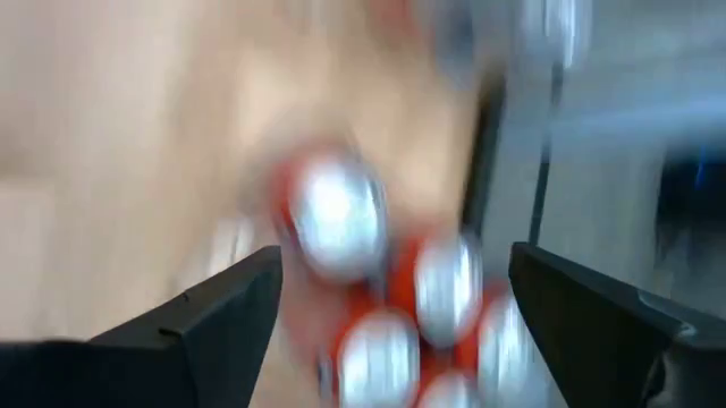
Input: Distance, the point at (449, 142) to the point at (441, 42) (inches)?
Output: 3.8 in
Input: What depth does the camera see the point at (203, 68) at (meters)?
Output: 0.267 m
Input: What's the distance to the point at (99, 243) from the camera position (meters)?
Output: 0.247 m
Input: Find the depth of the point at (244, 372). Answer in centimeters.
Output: 8.1 cm
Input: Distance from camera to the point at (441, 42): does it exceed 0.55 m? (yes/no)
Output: no
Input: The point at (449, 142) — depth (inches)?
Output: 14.8 in
